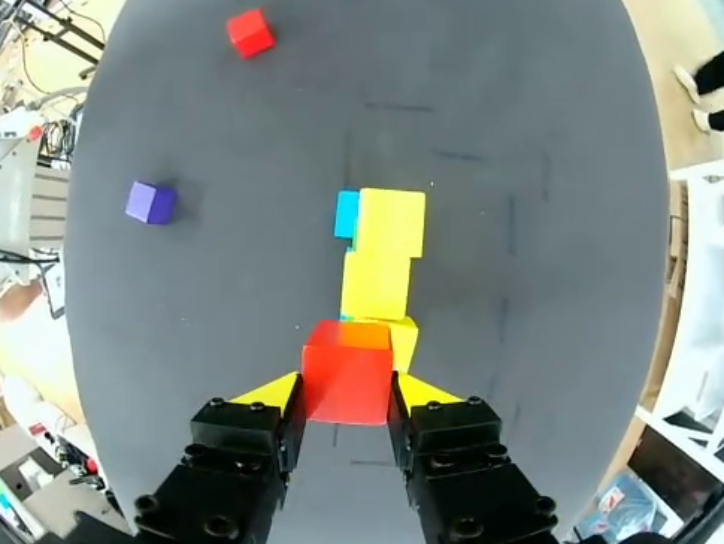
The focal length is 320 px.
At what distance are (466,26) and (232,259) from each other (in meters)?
0.288

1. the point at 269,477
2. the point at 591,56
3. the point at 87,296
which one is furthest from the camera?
the point at 87,296

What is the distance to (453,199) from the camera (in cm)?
22.4

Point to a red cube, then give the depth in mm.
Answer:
(345, 369), 99 mm

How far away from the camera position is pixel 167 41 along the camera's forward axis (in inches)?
8.60

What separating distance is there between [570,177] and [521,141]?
5.4 cm

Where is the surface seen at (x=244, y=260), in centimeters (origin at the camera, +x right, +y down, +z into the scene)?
(-9.2, -0.8, 23.6)

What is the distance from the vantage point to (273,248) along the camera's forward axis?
9.22 inches

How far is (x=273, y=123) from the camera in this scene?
0.225 metres

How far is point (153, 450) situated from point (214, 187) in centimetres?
30.7

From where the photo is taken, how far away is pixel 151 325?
0.811ft

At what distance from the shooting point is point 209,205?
23.3 cm

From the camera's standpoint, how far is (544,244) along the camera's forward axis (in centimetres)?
22.3

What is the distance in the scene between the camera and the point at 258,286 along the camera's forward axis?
0.238 metres

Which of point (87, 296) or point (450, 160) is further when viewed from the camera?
point (87, 296)

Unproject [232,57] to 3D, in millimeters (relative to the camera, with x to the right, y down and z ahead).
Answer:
(-117, -193, 219)

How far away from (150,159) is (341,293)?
217 mm

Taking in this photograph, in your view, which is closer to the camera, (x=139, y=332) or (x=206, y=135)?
(x=206, y=135)
